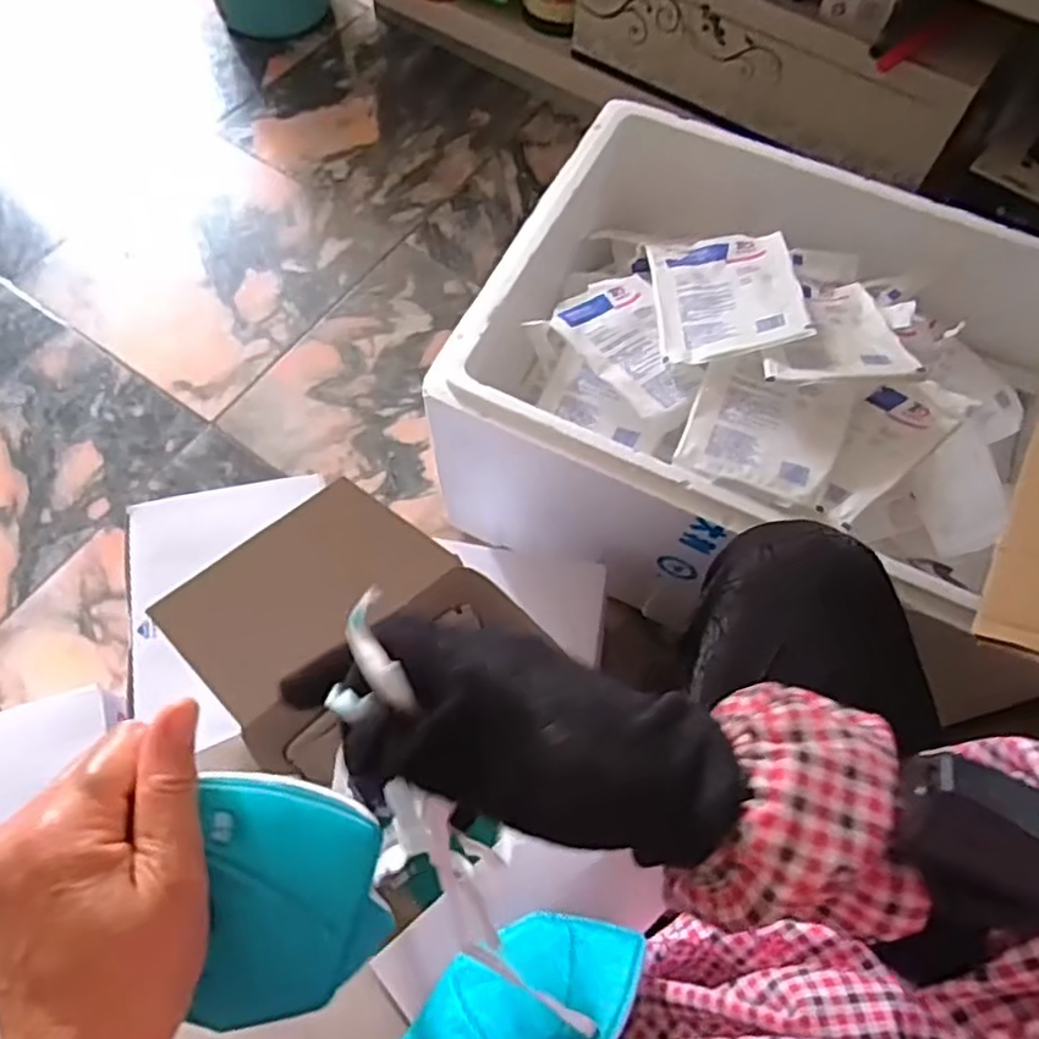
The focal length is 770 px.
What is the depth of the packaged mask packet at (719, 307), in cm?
73.9
